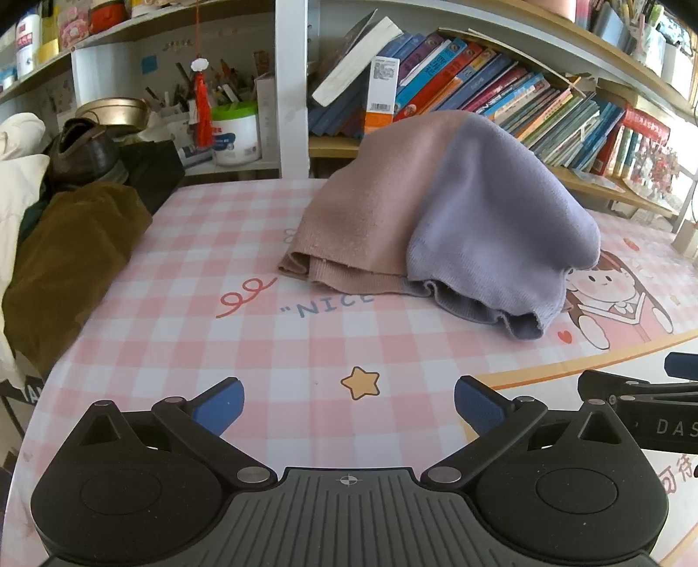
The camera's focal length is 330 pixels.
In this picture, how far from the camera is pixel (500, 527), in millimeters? Approx. 42 mm
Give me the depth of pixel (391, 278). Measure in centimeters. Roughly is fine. Approx. 28 cm
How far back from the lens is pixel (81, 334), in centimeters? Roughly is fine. Approx. 22 cm
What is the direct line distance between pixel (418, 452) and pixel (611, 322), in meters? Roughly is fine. Approx. 0.26 m
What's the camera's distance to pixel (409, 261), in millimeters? Approx. 280 mm
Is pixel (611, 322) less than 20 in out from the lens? Yes
